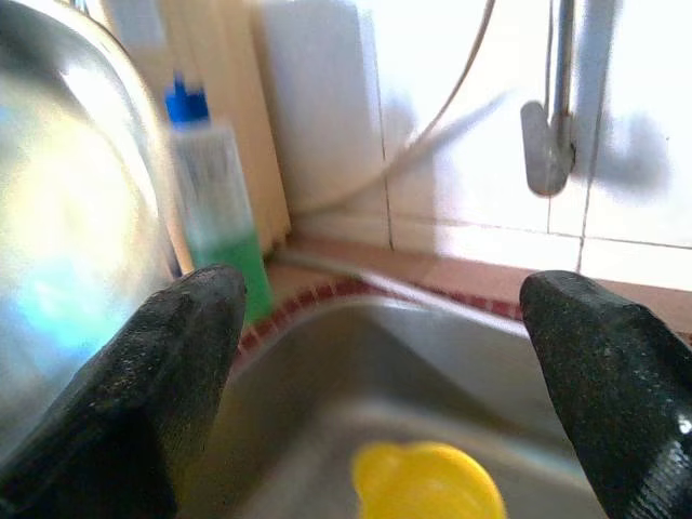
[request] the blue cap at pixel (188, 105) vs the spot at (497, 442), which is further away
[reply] Looks like the spot at (497, 442).
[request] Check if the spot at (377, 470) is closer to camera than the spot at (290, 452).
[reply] yes
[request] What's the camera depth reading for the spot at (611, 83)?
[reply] It's roughly 31.5 centimeters from the lens.
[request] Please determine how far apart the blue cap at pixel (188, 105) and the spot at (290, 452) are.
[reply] They're about 32.2 centimeters apart.
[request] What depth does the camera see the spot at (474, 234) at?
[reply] Close to 42.4 centimeters.
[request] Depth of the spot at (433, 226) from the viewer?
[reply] The spot at (433, 226) sits about 44.5 centimeters away.
